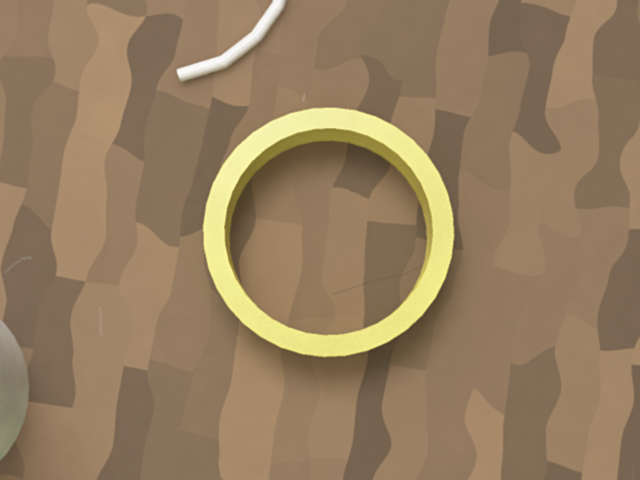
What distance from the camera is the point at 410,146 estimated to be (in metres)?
0.420

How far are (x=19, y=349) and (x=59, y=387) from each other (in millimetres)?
21

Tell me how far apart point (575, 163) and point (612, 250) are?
3.6cm

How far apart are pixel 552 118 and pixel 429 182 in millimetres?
63

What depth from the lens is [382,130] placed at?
0.420m

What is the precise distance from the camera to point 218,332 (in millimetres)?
437

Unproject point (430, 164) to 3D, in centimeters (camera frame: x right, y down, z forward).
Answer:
(4.0, -2.8, 41.9)

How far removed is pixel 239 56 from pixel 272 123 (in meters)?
0.040

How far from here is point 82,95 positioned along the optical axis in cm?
44.7

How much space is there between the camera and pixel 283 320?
1.434 feet

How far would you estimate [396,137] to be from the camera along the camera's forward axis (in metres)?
0.420

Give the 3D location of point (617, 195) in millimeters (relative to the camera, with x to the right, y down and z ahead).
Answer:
(115, -17, 442)

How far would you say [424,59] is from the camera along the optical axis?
1.470 feet

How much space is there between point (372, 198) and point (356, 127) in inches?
1.33

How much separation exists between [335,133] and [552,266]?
0.098 metres

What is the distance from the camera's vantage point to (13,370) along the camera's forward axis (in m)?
0.416

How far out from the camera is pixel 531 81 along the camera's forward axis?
447mm

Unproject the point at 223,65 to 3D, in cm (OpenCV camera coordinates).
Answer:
(-3.7, -6.8, 44.4)
